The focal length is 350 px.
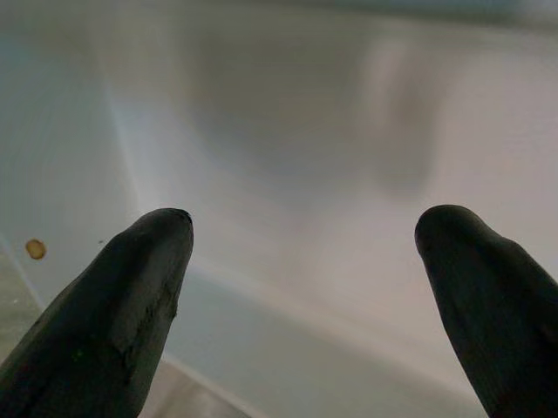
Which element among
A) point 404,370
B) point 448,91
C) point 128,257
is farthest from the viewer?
point 404,370

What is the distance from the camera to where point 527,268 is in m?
0.066

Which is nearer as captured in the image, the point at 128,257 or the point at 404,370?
the point at 128,257

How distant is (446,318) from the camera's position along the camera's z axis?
83mm

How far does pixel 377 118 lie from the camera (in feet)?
0.399

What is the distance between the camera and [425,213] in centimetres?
9.9

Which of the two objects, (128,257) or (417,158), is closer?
(128,257)

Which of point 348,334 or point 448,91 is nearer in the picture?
point 448,91

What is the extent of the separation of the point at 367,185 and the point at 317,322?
0.094m

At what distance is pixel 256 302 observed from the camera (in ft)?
0.687

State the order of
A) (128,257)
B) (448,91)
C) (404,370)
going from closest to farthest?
(128,257)
(448,91)
(404,370)

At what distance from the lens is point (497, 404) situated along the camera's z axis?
0.066 metres

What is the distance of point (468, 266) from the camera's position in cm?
7.6

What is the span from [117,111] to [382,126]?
0.142m

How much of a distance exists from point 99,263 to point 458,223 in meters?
0.081

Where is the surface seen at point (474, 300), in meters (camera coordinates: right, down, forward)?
(0.042, 0.020, 0.073)

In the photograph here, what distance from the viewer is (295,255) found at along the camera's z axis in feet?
0.598

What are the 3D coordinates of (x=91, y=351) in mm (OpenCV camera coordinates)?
(-29, 23, 54)

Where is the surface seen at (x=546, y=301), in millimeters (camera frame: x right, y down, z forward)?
(47, 17, 60)

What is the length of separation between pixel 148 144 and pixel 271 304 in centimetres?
11.5

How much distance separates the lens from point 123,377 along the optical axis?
6.1 centimetres

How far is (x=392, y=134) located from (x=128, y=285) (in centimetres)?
9.8
